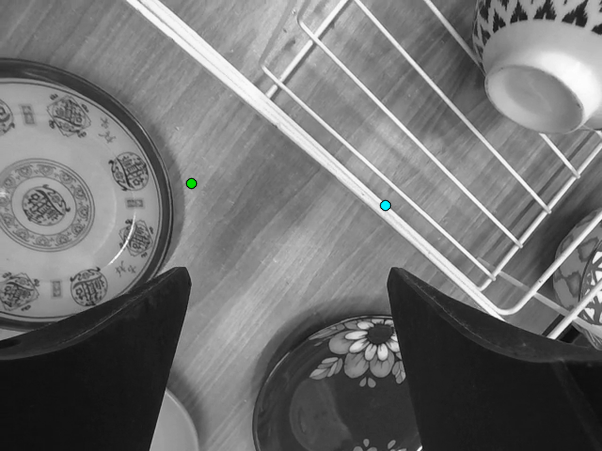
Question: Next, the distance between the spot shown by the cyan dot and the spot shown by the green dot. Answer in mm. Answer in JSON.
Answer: {"result_mm": 128}

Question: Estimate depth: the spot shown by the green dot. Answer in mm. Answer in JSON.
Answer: {"result_mm": 229}

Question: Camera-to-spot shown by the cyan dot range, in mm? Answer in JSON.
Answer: {"result_mm": 250}

